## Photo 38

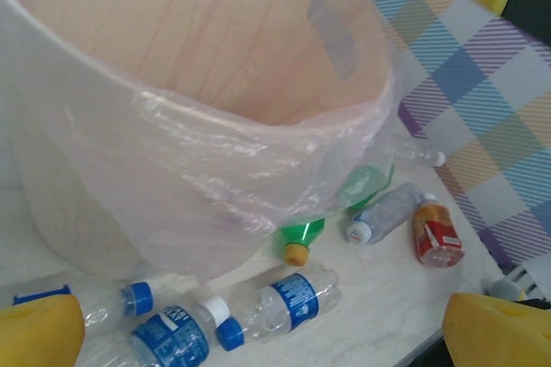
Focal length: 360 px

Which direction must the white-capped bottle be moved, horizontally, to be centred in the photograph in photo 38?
right
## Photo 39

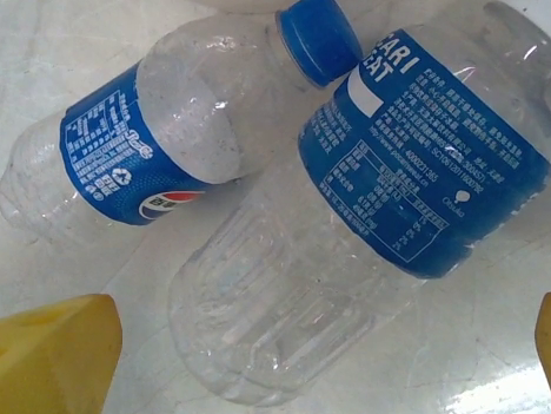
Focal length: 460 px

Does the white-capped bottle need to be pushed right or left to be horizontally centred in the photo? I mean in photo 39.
left
